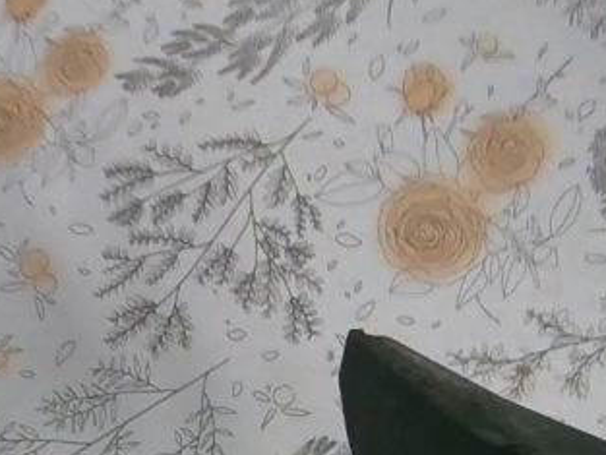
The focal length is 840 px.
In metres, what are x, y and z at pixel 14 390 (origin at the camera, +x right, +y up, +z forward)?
(-0.116, -0.066, 0.320)

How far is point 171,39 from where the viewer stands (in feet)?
1.143

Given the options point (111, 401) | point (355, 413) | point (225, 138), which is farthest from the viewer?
point (225, 138)

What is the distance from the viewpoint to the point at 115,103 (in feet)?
1.124

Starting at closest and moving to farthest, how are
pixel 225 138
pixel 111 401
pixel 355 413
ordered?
1. pixel 355 413
2. pixel 111 401
3. pixel 225 138

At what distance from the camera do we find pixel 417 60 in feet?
1.141

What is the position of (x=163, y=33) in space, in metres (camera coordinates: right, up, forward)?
(-0.059, 0.082, 0.349)

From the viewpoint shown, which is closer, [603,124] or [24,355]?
[24,355]

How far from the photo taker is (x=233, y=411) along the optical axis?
321mm

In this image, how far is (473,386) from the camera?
0.398 ft

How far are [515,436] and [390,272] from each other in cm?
23.1

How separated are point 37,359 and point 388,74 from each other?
0.181 metres

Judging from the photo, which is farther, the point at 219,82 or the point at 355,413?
the point at 219,82

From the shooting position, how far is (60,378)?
0.321 meters

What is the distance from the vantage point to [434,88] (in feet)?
1.135

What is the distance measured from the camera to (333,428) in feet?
1.052

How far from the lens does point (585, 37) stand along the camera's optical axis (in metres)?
0.350

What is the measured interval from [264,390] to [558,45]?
0.572 ft

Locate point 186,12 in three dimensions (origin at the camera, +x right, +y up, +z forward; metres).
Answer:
(-0.050, 0.090, 0.350)

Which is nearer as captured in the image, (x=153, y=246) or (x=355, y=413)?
(x=355, y=413)

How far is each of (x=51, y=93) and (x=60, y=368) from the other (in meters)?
0.117

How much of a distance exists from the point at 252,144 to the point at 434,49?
8.0 centimetres
